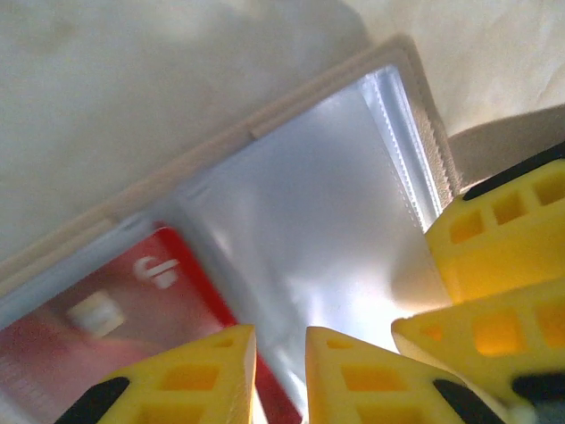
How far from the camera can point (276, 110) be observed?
102 millimetres

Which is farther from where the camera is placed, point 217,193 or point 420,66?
point 420,66

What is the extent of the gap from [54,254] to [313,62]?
8.8cm

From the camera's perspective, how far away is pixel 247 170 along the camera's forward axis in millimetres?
97

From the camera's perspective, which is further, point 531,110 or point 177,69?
point 531,110

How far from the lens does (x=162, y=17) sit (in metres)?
0.086

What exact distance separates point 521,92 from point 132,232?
0.494 feet

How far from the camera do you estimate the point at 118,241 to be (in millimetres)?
93

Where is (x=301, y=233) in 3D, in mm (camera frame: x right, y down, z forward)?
(6, 6, 106)

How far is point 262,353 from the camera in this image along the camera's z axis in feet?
0.372

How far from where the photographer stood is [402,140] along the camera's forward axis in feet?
0.375

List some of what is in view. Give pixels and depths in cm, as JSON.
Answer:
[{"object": "credit card", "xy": [104, 329], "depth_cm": 9.6}]

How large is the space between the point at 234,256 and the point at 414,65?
0.085 meters

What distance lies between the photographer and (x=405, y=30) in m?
0.113

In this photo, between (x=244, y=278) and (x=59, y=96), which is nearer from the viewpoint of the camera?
(x=59, y=96)

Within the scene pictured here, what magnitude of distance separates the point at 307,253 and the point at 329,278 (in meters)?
0.013

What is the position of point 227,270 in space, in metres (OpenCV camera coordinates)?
(-0.017, 0.018, 0.105)

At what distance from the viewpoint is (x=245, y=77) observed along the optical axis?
0.097 meters
